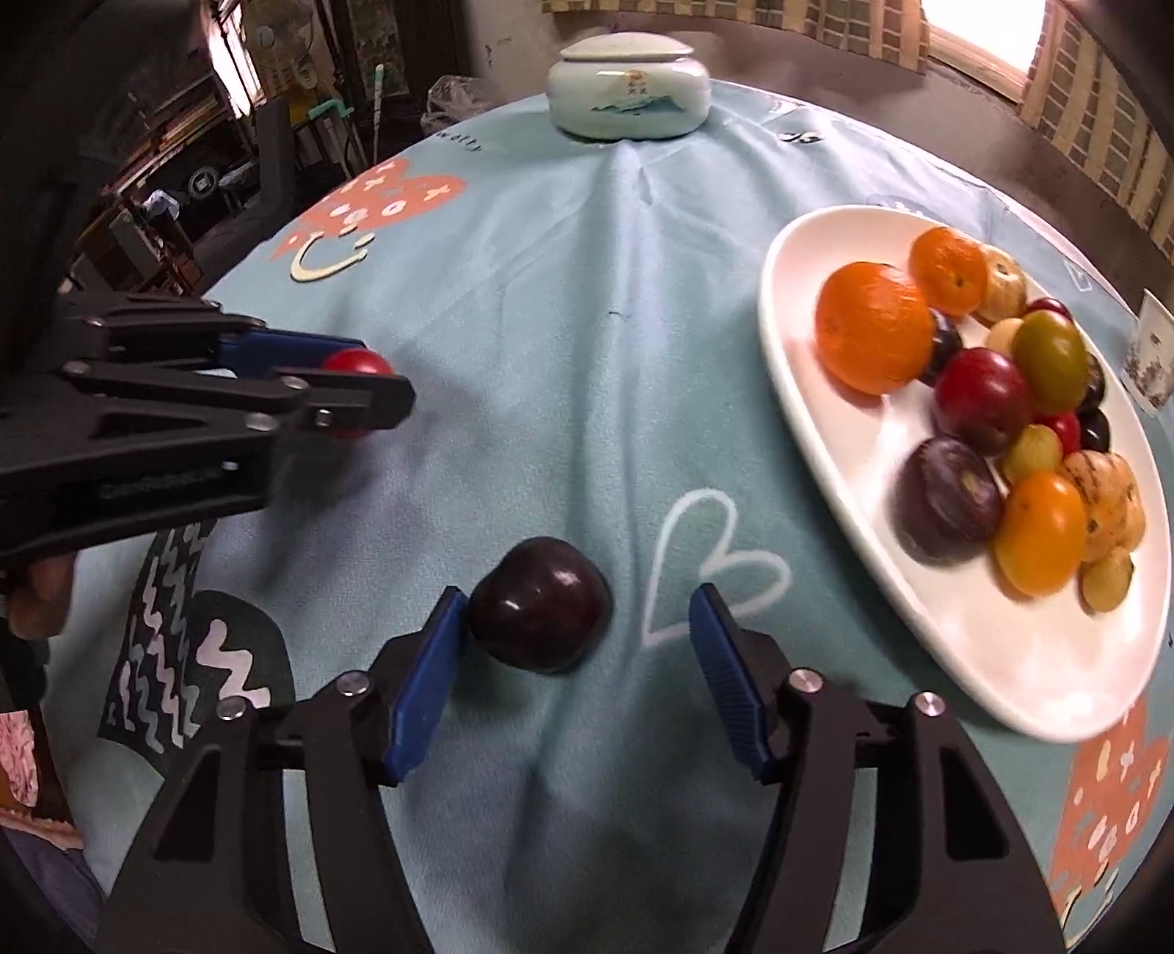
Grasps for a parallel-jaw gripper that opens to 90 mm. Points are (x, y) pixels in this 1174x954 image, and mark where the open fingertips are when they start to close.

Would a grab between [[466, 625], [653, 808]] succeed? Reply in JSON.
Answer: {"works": false, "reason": "slips"}

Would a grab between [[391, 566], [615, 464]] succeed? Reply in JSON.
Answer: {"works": false, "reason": "misses"}

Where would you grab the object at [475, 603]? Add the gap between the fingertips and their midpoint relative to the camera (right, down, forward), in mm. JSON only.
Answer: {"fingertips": [[464, 687], [623, 539]], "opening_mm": 59, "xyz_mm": [-10, 36, 116]}

